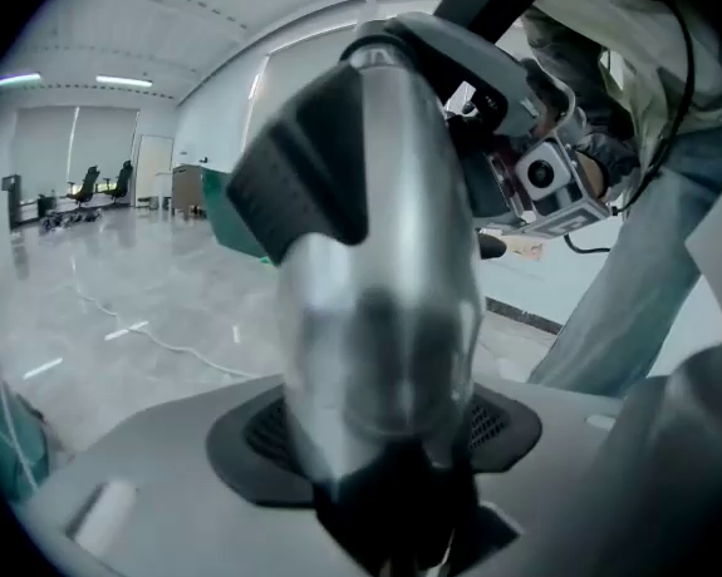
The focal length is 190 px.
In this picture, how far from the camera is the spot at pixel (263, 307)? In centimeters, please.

72.7 centimeters.

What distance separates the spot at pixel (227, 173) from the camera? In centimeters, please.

101.9 centimeters.

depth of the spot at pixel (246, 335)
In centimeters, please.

56.7 centimeters.

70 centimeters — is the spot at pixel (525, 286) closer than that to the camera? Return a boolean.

False

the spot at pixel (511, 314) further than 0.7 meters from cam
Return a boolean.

True

